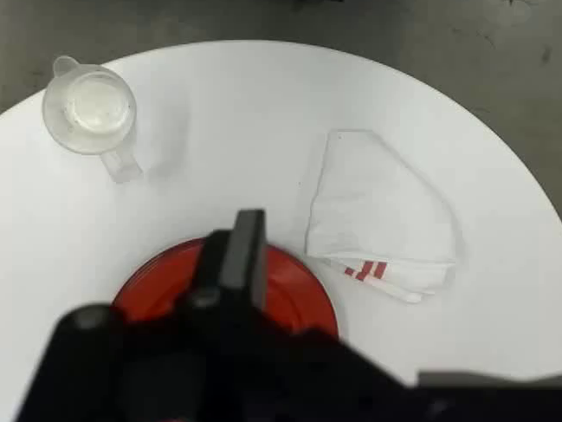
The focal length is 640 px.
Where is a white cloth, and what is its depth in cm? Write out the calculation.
Pixel: (380, 236)
Edges: (318, 185), (456, 248)
Apparent size = √((456 − 318)² + (248 − 185)²) = 152 px
Actual size ≈ 18.9 cm
Depth = focal length × actual size / apparent size = 640 × 18.9 / 152 = 79.6 cm
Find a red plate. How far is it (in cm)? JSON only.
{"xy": [300, 307], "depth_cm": 71.6}
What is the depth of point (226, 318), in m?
0.11
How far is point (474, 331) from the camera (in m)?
0.80
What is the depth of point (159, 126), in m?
0.68
